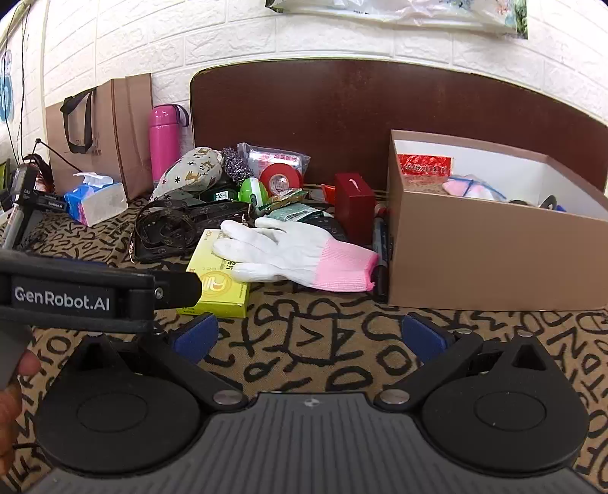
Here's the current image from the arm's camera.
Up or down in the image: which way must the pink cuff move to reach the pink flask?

up

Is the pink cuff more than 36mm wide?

yes

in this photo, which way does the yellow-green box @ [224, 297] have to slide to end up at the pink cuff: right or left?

right

